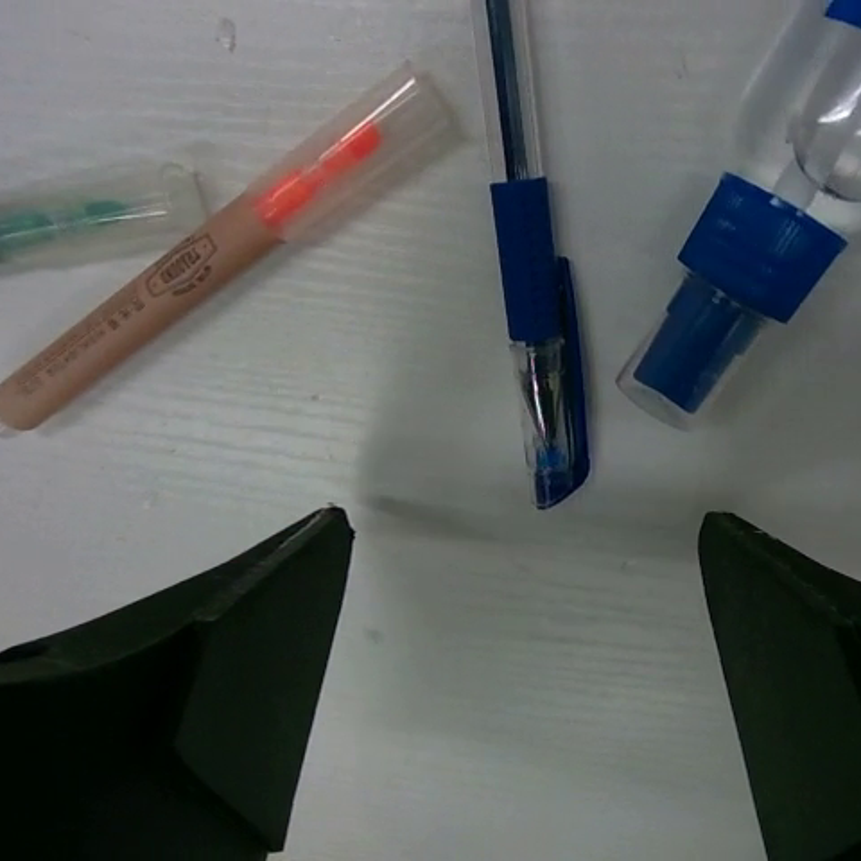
<question>If the blue cap located at 761,234 gets towed away from the middle of the image, which side goes last, right or left?</question>
<answer>left</answer>
<question>If the blue pen located at 537,305 and the orange marker located at 205,269 swapped places, which way would the orange marker located at 205,269 have to move across the image, left or right?</question>
<answer>right</answer>
<question>Looking through the camera, which side of the orange marker located at 205,269 does the blue pen located at 537,305 not sit on, right or left?</question>
<answer>left</answer>
<question>When adding a border on one side to centre the blue cap located at 761,234, which side is left without a border, right or left?</question>
<answer>left</answer>
